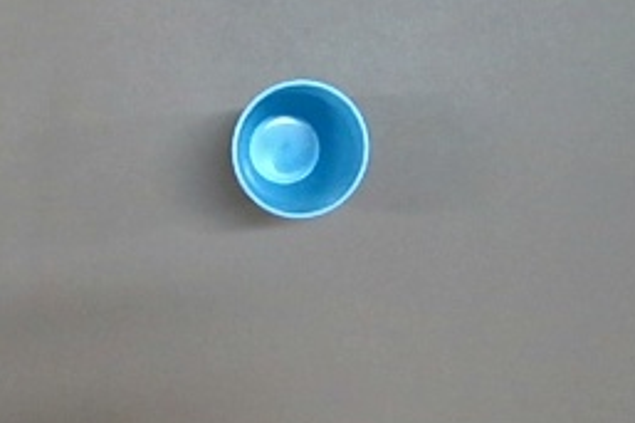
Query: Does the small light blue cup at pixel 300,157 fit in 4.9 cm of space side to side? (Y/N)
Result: N.
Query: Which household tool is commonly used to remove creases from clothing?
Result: An iron
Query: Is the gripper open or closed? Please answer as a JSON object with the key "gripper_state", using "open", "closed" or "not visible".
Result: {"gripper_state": "not visible"}
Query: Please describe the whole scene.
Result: A single blue cup with a pale rim is seen from above, with its open top facing the camera. It rests on a plain grey surface and casts a soft shadow to its left. Nothing else is visible on the surface.
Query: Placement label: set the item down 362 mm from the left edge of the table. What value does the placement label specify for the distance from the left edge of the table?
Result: The placement label specifies 362 mm.
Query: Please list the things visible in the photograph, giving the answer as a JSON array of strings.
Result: ["blue cup", "grey surface"]
